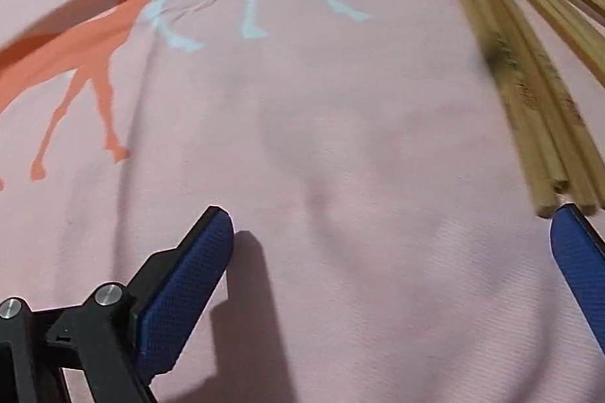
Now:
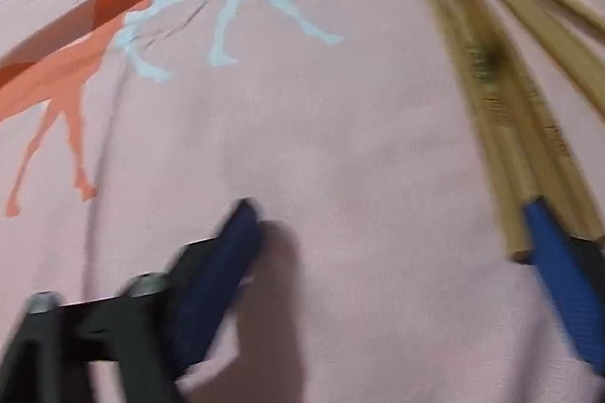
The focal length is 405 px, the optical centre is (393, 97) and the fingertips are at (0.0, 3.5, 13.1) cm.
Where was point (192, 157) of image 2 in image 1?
[226, 122]
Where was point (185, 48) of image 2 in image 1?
[216, 21]
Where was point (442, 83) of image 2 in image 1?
[466, 59]
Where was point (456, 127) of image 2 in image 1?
[480, 97]
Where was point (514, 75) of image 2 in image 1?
[531, 53]
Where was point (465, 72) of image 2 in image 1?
[487, 50]
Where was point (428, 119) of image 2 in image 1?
[454, 89]
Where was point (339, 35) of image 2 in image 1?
[367, 13]
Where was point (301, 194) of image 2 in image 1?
[335, 155]
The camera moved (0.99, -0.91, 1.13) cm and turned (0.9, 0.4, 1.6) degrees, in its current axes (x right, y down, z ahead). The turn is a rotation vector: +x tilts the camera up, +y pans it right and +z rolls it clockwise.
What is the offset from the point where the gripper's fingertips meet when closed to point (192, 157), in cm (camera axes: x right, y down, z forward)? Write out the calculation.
In image 1: (226, 122)
Lens distortion: too large to triangulate
Depth ~ 14.0 cm
Right of the camera ~ -7.7 cm
Down from the camera ~ 2.3 cm
From the fingertips = (right, down, depth) - fingertips = (-7.7, 2.3, 14.0) - (0.0, 3.5, 13.1) = (-7.7, -1.2, 0.9) cm
Would closing now pinch that exact spot? no
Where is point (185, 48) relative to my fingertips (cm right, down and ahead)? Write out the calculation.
In image 1: (216, 21)
Lens distortion: too large to triangulate
Depth ~ 18.8 cm
Right of the camera ~ -10.7 cm
Down from the camera ~ -2.6 cm
From the fingertips = (right, down, depth) - fingertips = (-10.7, -2.6, 18.8) - (0.0, 3.5, 13.1) = (-10.7, -6.1, 5.7) cm
Would closing now pinch that exact spot? no
